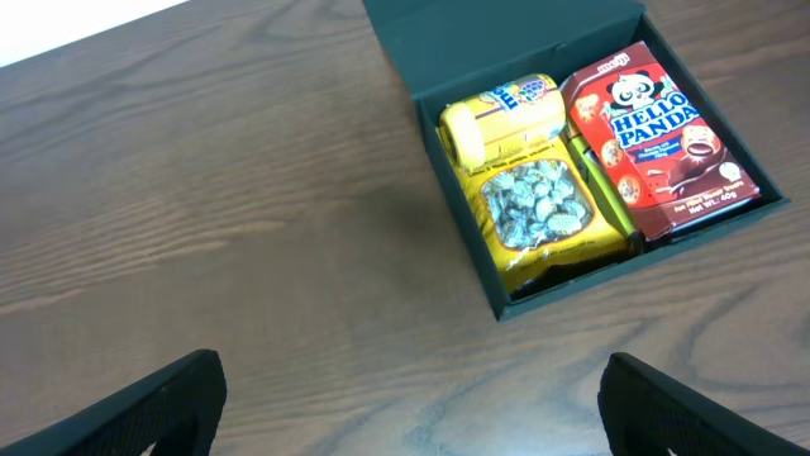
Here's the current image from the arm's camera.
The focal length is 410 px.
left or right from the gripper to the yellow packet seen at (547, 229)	right
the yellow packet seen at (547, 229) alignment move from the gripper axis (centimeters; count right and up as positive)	(11.1, -7.3)
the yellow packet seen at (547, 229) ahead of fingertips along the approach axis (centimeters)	22.5
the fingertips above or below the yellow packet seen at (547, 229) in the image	below
